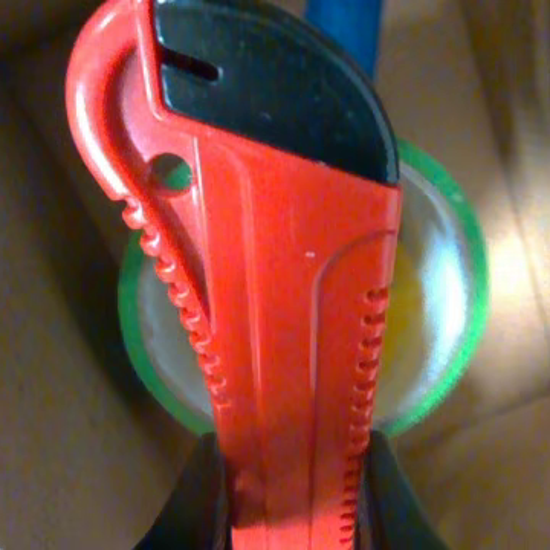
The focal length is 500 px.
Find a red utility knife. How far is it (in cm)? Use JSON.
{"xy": [210, 83], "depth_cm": 5.7}
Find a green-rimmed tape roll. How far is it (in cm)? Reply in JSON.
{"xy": [449, 375], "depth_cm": 12.7}
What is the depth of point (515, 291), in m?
0.18
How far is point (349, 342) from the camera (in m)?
0.07
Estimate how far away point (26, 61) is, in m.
0.14
